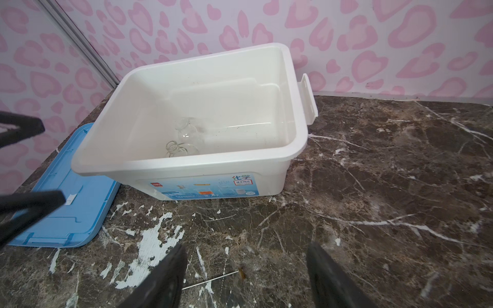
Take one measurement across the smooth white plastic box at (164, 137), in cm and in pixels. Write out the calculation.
True size ~ 35.1 cm
Edge pixels: (74, 154), (317, 111)
Size in the image = sqrt((317 - 74)**2 + (154 - 111)**2) = 247 px
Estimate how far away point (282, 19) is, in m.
0.40
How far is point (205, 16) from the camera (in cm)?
43.9
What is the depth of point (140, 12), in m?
0.48
